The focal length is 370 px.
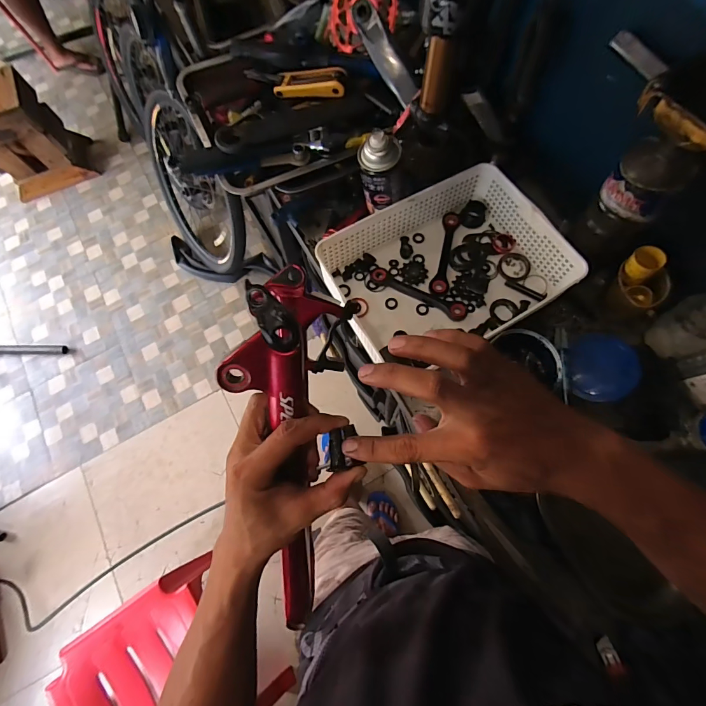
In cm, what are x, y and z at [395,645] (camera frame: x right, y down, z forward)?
(3.5, 24.1, 30.7)

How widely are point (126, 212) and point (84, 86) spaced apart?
0.88 m

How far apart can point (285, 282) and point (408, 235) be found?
31.1 cm

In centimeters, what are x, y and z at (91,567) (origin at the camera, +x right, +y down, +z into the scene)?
(-92.7, 76.2, 132.5)

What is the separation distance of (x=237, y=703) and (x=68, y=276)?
6.538 ft

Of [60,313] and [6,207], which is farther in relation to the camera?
[6,207]

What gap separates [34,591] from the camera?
1.29 meters

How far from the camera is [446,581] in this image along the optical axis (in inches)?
15.87

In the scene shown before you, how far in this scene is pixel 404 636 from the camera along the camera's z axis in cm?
31.5

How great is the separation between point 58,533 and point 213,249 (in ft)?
4.17

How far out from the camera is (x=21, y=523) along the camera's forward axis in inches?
56.26

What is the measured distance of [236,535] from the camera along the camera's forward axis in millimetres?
286

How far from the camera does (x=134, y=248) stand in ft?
5.68

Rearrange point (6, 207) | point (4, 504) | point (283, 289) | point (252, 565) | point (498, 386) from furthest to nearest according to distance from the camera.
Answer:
1. point (6, 207)
2. point (4, 504)
3. point (283, 289)
4. point (252, 565)
5. point (498, 386)

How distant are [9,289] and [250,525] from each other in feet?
6.97

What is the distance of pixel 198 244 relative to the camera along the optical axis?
5.585 ft

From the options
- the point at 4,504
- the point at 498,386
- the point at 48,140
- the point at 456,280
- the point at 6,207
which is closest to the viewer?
the point at 498,386

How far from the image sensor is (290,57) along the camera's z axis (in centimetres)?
64.6

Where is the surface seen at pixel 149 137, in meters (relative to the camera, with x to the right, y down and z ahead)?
(-0.799, -0.847, 1.468)

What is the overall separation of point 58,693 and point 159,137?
1720 mm

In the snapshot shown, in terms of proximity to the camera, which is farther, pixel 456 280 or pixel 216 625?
pixel 456 280

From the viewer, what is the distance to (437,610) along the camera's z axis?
34.6 cm

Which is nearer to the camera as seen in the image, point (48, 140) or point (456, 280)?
point (456, 280)
